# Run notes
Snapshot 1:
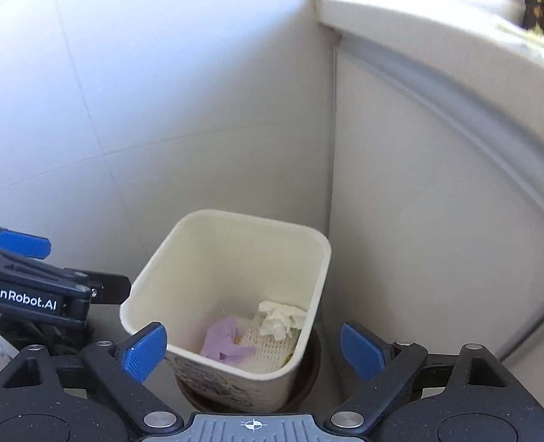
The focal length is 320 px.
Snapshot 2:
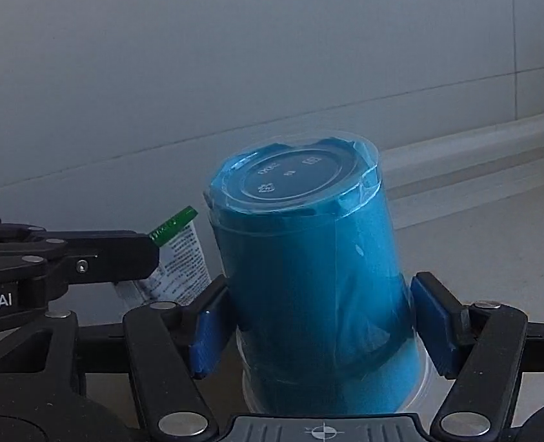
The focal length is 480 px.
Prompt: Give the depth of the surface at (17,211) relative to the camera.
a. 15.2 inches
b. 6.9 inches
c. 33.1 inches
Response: a

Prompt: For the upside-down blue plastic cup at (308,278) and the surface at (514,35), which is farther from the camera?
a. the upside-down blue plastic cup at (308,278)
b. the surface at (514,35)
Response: b

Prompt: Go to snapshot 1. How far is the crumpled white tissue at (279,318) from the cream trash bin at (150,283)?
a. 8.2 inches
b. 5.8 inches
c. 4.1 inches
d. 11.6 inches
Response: a

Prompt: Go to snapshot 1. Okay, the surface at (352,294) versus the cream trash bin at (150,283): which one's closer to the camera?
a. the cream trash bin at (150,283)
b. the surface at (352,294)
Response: a

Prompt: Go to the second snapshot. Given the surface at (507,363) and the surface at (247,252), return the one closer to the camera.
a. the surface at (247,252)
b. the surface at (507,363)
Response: b

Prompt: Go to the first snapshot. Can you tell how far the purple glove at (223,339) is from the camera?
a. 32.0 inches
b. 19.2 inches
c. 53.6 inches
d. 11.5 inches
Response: b

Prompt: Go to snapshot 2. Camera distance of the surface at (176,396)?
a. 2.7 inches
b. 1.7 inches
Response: a

